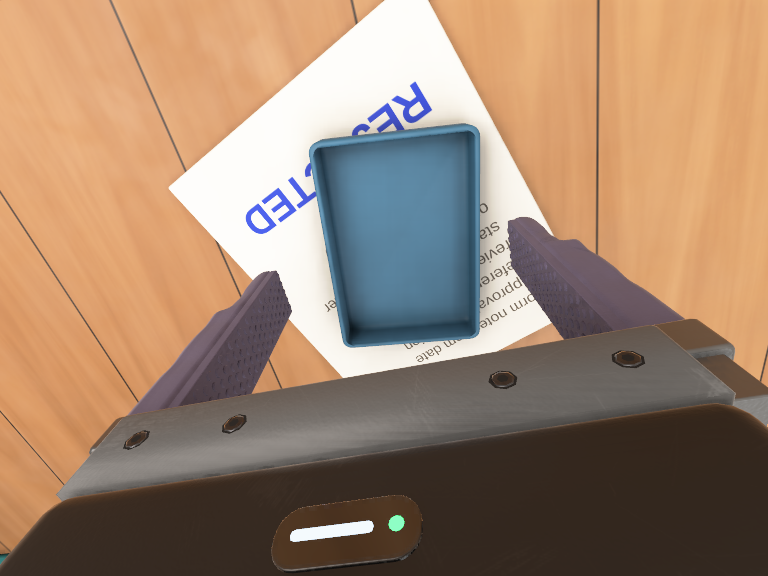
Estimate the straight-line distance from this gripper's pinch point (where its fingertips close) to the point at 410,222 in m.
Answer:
0.062

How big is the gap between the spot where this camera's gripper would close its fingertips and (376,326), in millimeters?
92

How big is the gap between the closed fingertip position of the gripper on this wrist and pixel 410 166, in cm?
7.2

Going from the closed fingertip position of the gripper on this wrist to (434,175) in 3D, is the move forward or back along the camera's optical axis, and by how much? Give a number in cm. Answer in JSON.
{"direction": "forward", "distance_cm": 3.9}

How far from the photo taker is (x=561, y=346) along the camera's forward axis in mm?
71

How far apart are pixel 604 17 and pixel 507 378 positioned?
0.719 feet

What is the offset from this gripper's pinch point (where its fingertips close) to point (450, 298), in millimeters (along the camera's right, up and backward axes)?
(40, -16, -74)

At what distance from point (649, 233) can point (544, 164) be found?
0.277 ft

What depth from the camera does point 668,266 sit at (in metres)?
0.252

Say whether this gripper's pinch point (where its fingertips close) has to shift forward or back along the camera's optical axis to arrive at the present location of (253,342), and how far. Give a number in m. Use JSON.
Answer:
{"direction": "back", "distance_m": 0.036}

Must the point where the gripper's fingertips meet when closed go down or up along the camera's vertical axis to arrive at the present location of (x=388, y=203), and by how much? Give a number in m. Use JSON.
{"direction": "up", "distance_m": 0.042}

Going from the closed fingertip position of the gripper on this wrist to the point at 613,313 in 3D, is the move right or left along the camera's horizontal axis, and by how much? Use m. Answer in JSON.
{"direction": "right", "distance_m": 0.052}

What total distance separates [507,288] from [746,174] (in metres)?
0.150

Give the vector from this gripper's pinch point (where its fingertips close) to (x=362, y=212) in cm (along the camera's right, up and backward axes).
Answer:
(-1.8, 3.7, -5.0)

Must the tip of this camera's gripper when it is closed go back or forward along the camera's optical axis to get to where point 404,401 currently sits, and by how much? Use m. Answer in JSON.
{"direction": "back", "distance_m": 0.118}

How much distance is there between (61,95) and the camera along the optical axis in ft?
0.707

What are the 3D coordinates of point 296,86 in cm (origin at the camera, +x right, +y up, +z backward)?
(-4.8, 10.9, -20.9)

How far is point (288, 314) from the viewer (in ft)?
0.619

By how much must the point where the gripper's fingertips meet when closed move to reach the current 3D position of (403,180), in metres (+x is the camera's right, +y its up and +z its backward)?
(0.007, 0.054, -0.041)

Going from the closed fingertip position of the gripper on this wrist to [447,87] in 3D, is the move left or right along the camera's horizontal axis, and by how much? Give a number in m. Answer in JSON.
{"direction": "right", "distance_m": 0.030}
